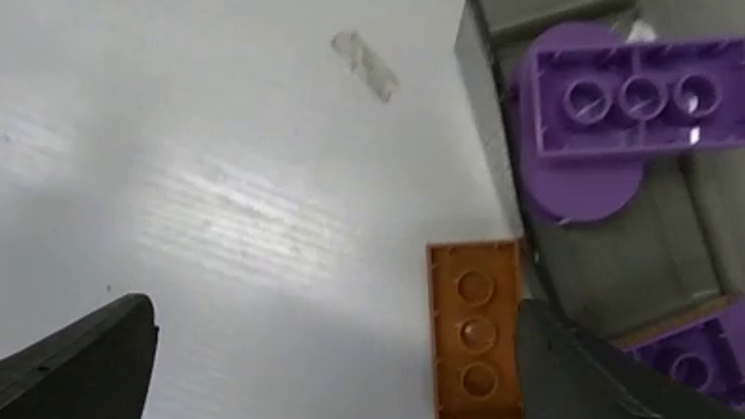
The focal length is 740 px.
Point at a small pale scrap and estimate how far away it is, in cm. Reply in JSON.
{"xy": [349, 46], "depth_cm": 26.9}
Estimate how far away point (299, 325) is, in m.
0.264
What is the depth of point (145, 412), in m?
0.264
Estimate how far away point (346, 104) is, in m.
0.268
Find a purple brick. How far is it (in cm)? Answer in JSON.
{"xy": [637, 102], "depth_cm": 21.2}
